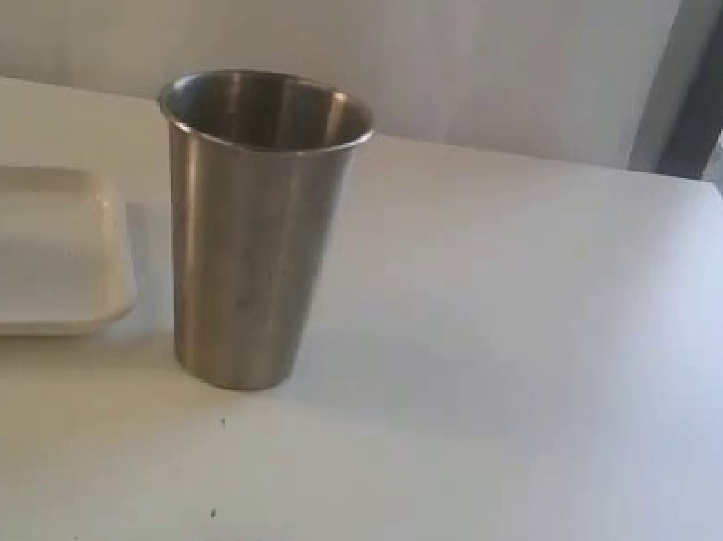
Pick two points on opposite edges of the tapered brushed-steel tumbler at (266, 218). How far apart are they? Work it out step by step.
Real span ≈ 13.8 cm
Opposite edges: (266, 73), (266, 387)
Span in the image = 387 - 73 = 314 px
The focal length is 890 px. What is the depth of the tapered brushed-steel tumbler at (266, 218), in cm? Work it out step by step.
Depth = focal length × real span / span in the image = 890 × 13.8 / 314 = 39.1 cm
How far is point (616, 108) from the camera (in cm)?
67.4
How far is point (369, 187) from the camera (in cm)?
62.0
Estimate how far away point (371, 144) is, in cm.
68.7
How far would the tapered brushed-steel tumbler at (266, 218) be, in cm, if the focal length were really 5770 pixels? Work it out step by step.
Depth = focal length × real span / span in the image = 5770 × 13.8 / 314 = 253.6 cm
